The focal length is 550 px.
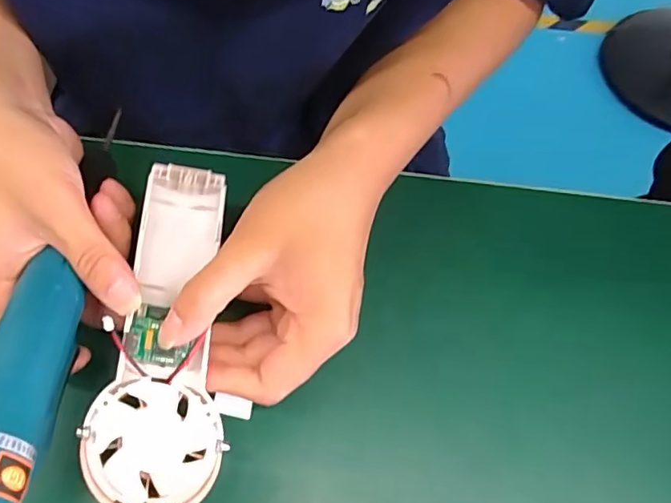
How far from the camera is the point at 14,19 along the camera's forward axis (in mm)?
296

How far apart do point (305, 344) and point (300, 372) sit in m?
0.013

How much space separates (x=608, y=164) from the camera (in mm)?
1554

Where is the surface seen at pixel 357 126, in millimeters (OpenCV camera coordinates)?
(8, -62, 287)

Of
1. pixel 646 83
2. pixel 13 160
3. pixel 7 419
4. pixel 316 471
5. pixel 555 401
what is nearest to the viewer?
pixel 7 419

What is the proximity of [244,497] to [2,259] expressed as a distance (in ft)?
0.560

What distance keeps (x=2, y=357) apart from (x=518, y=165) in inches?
64.55

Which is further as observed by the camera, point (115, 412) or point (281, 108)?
point (281, 108)

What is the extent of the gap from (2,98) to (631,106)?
1552mm

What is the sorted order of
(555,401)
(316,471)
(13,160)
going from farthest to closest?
(555,401)
(316,471)
(13,160)

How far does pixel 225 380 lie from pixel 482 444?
14.1 cm

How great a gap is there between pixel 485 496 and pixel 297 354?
0.409ft

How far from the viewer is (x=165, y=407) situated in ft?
0.818

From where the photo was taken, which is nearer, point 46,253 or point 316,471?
point 46,253

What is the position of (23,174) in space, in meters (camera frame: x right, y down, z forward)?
(-0.144, -0.036, 0.235)

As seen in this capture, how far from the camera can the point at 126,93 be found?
34.9cm

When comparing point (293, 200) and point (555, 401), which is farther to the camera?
point (555, 401)

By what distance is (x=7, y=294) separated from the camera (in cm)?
24.5

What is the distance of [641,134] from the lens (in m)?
1.490

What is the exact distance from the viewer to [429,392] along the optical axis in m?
0.316

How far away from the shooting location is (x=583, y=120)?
157.3cm

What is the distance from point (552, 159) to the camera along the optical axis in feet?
5.393

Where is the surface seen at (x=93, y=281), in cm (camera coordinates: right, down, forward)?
(-11.5, 1.4, 24.6)
